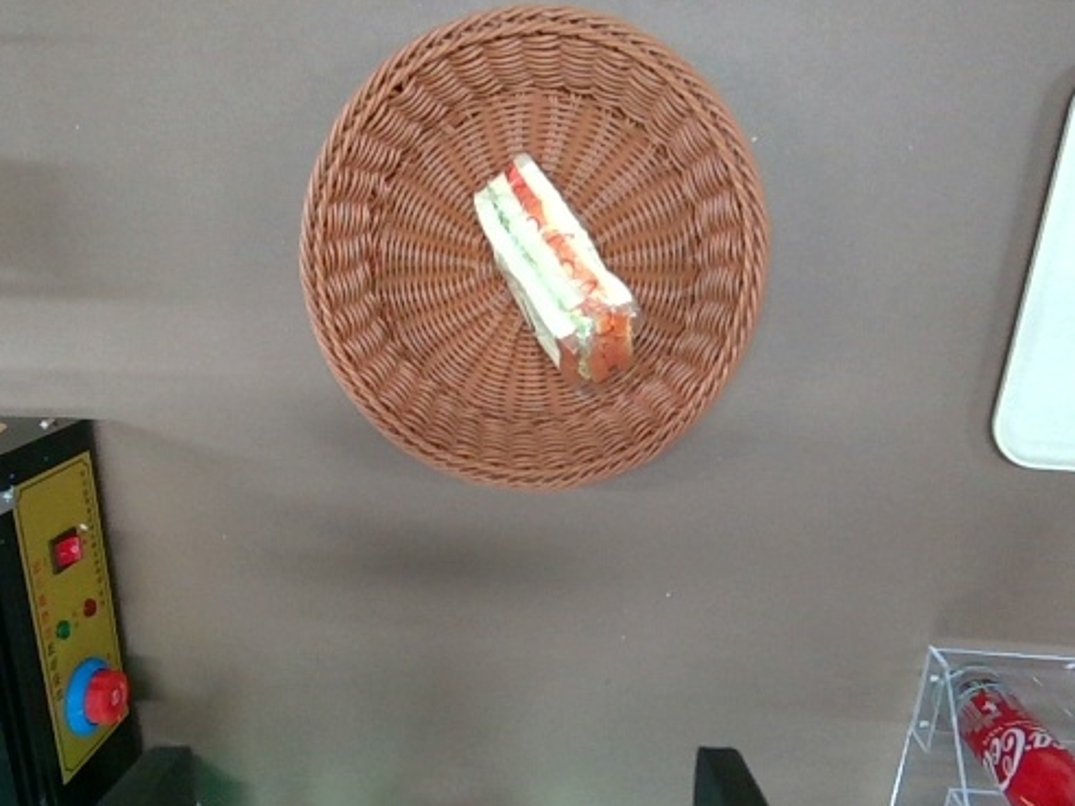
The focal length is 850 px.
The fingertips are forty-seven centimetres off the work surface.
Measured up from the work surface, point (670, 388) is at three centimetres.
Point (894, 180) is zero centimetres above the work surface.
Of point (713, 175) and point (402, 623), point (402, 623) is lower.
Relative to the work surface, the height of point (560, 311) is thirteen centimetres.
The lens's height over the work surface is sixty centimetres.
